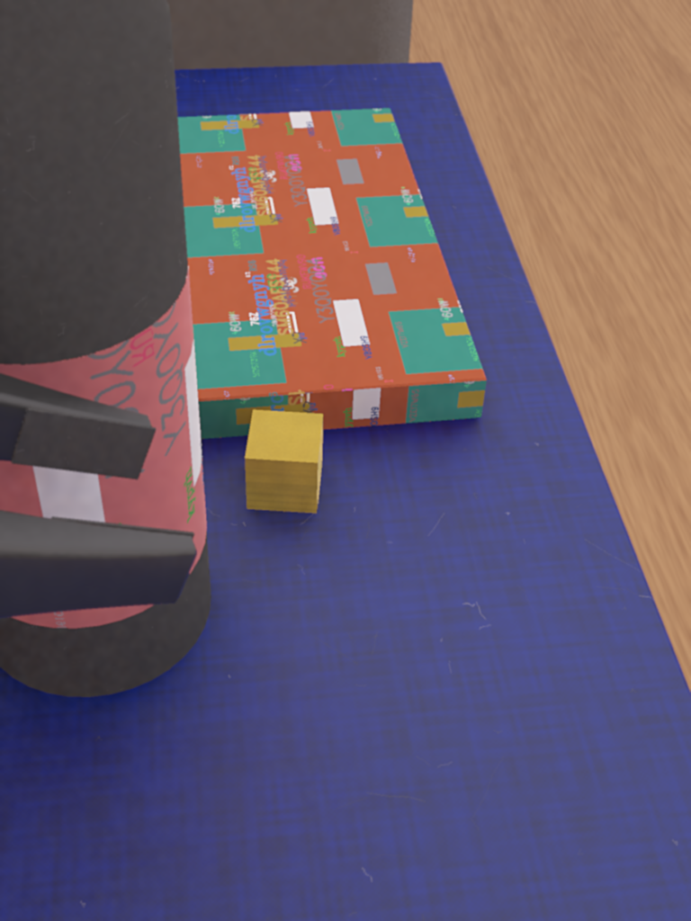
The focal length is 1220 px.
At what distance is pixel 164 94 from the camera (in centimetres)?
31.3

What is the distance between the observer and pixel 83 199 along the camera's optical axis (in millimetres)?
304

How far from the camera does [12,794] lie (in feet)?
1.347

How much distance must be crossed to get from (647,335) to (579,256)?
0.196 m

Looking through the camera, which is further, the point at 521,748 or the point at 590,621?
the point at 590,621

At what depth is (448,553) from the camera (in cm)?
49.5

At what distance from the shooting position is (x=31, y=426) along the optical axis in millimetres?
306

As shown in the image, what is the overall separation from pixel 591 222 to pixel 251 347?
142.3 centimetres

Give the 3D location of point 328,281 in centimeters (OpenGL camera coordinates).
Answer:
(-0.8, 8.6, -58.6)

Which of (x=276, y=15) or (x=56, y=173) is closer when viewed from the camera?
(x=56, y=173)

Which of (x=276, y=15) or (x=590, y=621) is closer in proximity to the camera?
(x=590, y=621)

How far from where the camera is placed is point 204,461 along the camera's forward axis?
20.81 inches

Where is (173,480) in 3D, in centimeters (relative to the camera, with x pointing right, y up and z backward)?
(-5.6, -0.7, -39.3)

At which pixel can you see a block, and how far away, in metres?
(283, 460), 0.489 metres

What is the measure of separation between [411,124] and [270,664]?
1.355 feet

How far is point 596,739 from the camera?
433 mm

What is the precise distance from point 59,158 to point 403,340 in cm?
28.0

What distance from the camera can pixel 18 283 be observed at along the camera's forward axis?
313 mm
